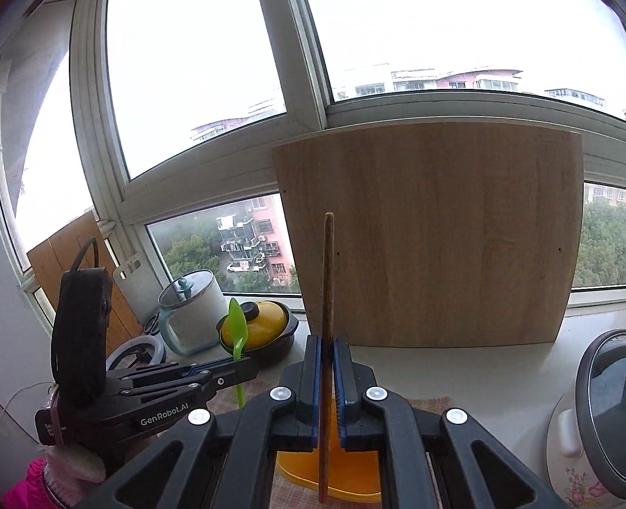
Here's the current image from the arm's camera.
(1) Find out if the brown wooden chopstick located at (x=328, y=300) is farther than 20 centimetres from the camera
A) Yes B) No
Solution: B)
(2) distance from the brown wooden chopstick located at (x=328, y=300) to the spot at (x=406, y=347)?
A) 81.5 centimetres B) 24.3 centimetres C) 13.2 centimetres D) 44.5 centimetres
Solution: D)
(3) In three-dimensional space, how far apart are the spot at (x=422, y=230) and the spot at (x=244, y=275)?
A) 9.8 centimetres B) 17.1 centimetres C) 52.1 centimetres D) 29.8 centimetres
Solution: C)
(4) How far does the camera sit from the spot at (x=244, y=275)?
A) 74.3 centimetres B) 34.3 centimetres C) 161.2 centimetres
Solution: A)
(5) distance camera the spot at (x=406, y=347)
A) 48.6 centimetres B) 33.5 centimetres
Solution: A)
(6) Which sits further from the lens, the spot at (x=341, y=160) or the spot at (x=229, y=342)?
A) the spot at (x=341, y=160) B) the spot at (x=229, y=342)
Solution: B)
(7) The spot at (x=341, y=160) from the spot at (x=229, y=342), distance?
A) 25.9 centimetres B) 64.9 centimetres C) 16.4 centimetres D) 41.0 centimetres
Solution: D)
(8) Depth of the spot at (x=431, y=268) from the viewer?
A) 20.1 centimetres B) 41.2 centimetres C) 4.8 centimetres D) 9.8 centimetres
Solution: B)
